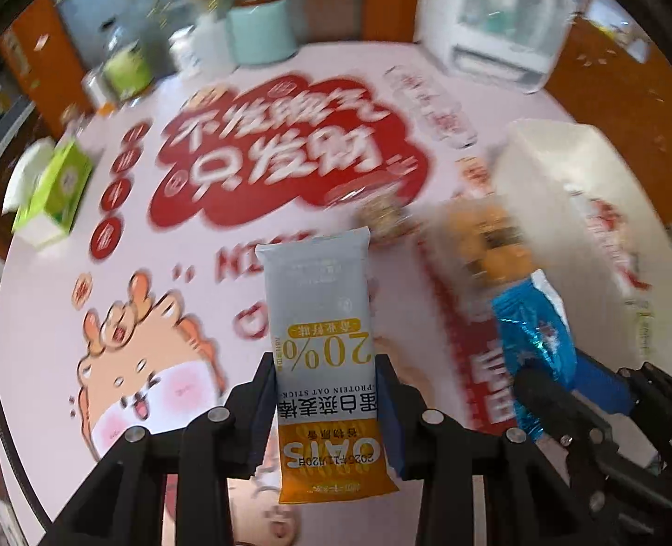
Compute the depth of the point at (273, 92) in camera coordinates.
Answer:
35.8cm
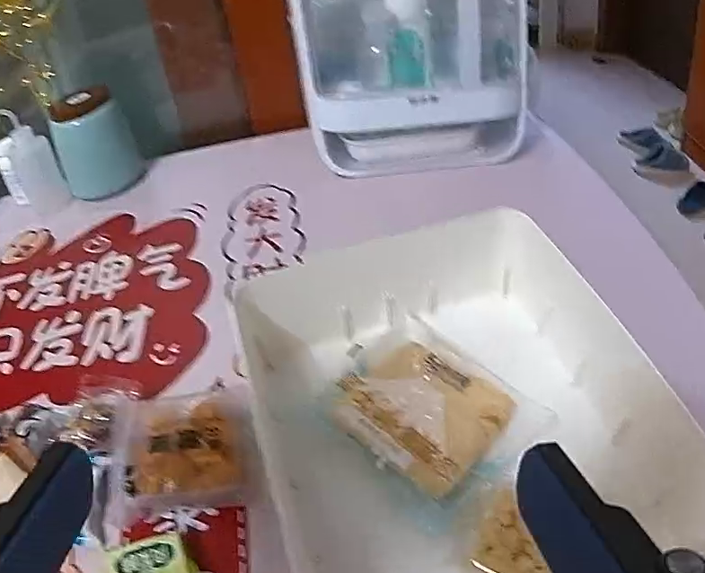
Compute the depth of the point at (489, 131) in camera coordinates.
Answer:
63.5cm
